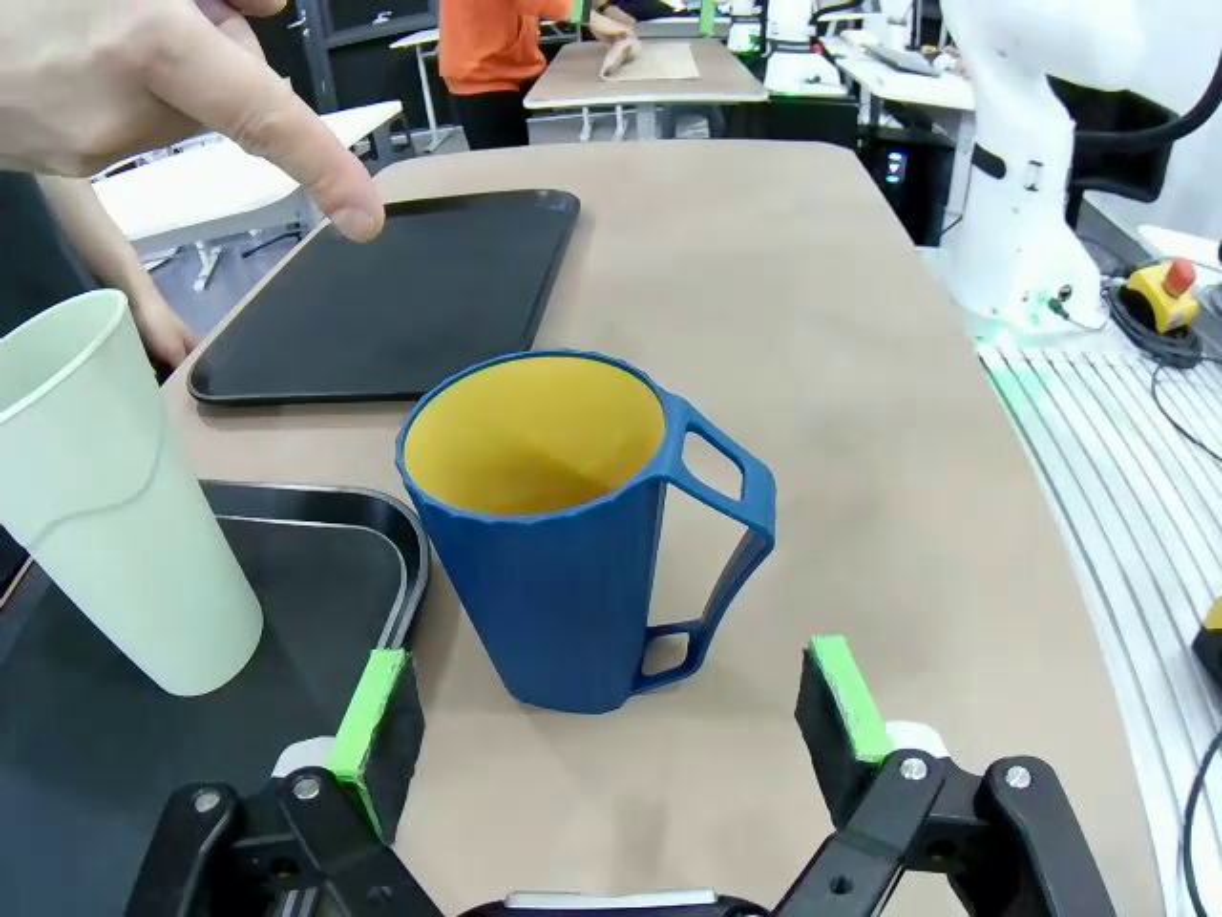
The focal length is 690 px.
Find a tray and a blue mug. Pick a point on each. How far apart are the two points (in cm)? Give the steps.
Tray: at (96, 744), depth ≈ 23.4 cm
Blue mug: at (537, 459), depth ≈ 24.4 cm
Difference in the image plane ≈ 24.3 cm
Depth difference = 24.4 − 23.4 = 1.0 cm
Distance = √(difference in the image plane² + depth difference²) = √(24.3² + 1.0²) = 24.3 cm
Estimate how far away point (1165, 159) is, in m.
1.650
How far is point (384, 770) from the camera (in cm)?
10.8
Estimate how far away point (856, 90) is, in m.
1.695
